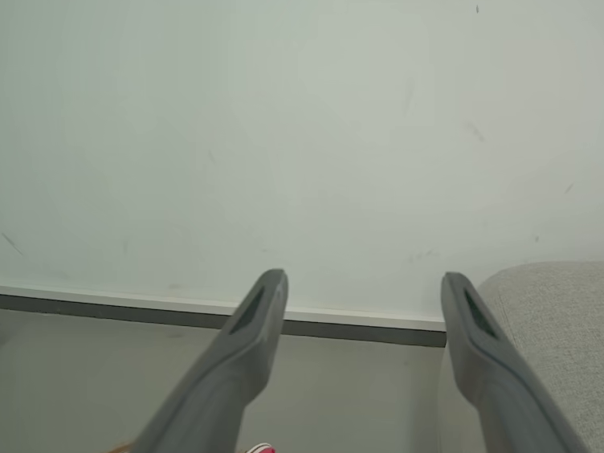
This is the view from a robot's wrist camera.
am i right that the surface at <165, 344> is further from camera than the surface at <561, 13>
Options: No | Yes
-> Yes
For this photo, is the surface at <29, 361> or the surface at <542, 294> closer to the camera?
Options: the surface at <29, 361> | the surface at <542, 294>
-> the surface at <542, 294>
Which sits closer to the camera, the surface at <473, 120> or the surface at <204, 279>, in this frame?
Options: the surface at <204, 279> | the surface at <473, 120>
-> the surface at <473, 120>
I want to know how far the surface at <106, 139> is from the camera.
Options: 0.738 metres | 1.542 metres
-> 0.738 metres
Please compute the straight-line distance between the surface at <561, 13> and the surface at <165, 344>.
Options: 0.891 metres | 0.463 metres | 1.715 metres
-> 0.891 metres
